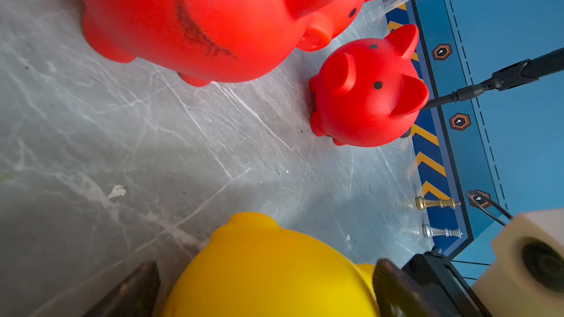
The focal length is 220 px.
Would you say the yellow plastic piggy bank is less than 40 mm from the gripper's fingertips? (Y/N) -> Y
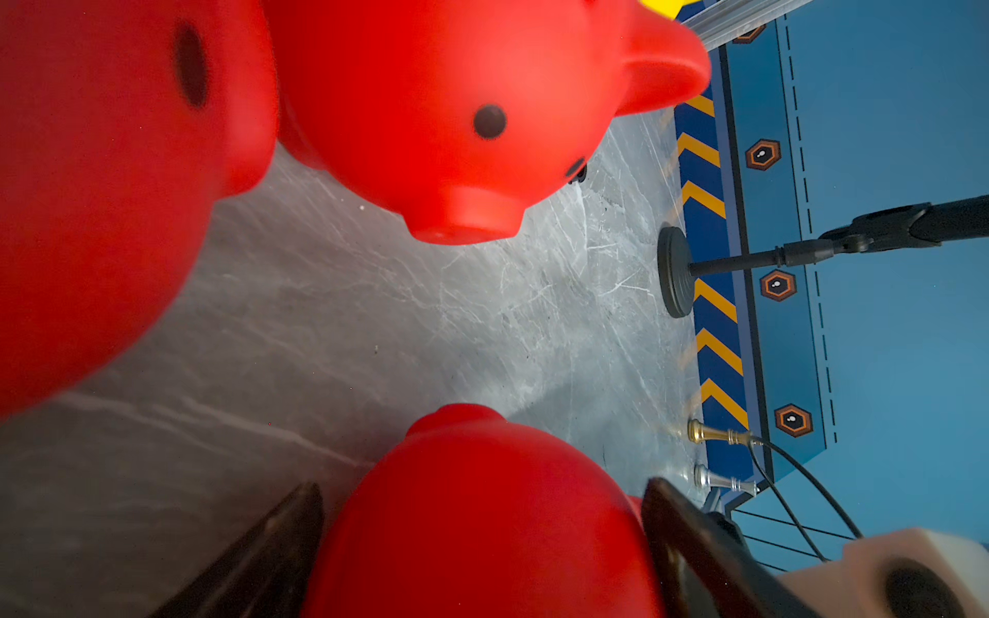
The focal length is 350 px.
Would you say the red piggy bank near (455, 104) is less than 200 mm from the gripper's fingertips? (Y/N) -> Y
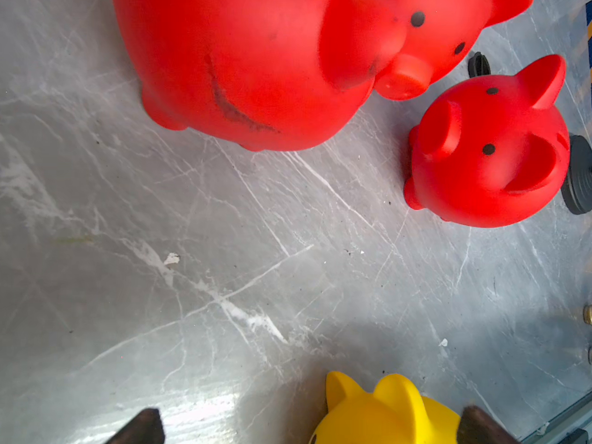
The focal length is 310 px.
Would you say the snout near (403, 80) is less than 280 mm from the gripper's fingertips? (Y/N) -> Y
